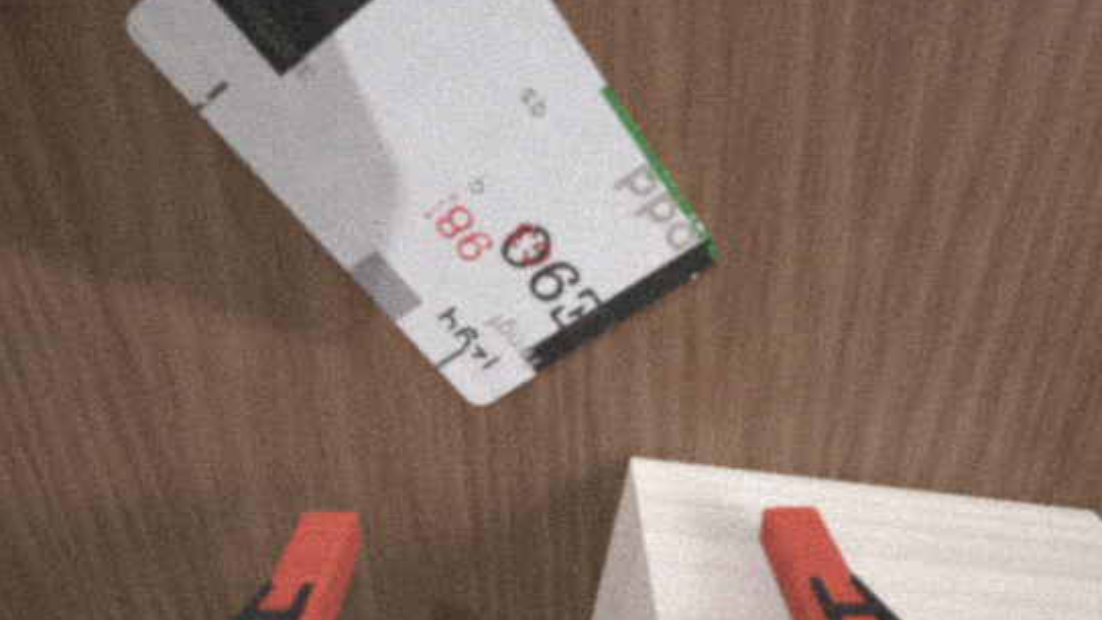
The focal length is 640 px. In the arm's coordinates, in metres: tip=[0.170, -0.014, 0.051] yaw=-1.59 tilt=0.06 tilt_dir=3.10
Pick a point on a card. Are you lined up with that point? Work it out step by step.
Card: pixel (421, 102)
Spot straight below the gripper: (558, 450)
Error right in the image ≈ -0.020 m
Error up in the image ≈ 0.069 m
Image right, in the arm's axes = (cos(yaw), sin(yaw)) = (cos(-1.59), sin(-1.59)) = (-0.019, -1.000)
Image up, in the arm's axes = (-sin(yaw), cos(yaw)) = (1.000, -0.019)
Move = error right × image right + error up × image up = -0.020 × (-0.019, -1.000) + 0.069 × (1.000, -0.019) = (0.069, 0.019) m
New position = tip + move = (0.170, -0.014) + (0.069, 0.019) = (0.239, 0.005) m
Length of the move = √(0.069² + 0.019²) = 0.072 m
Lined up (within 0.02 m)? 0.072 ≥ 0.02, so no
